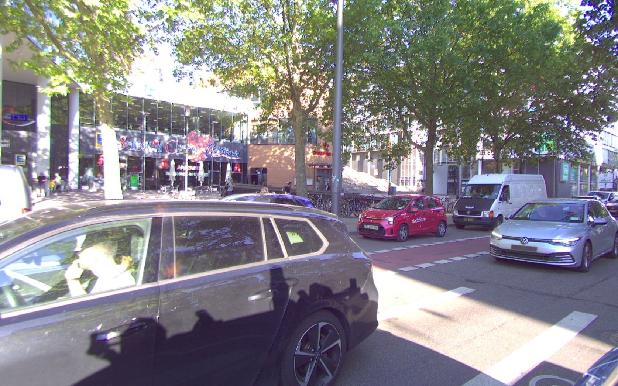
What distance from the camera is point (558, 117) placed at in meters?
29.2

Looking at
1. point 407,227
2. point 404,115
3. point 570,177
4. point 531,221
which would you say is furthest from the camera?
point 570,177

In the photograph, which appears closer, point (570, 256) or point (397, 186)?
point (570, 256)

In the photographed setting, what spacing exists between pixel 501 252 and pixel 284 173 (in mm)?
37828

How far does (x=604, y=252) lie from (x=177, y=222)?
9467 mm

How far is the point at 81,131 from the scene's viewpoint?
35.0 metres

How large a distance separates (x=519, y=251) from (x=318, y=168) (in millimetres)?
44665

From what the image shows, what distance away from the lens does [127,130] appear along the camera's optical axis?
37.5 metres

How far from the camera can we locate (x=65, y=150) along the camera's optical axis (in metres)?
34.2

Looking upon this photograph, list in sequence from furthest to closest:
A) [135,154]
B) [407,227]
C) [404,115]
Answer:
[135,154] > [404,115] > [407,227]

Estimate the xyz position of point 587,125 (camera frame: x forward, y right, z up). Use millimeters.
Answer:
(27107, 20319, 4767)

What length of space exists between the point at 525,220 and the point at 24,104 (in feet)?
146

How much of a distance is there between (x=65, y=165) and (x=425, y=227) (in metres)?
34.9

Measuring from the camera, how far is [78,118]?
1393 inches

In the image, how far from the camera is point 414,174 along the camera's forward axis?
237 ft

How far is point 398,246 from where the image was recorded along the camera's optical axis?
34.0 ft

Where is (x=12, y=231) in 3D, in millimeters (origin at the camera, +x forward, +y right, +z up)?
(1823, -1499, -188)

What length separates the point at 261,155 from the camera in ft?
150

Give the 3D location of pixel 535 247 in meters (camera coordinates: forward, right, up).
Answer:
(7.44, 4.54, -1.04)

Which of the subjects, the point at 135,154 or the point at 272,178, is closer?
the point at 135,154

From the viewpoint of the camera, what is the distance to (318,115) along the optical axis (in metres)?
18.4

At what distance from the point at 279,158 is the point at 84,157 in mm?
20734

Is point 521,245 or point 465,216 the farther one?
point 465,216
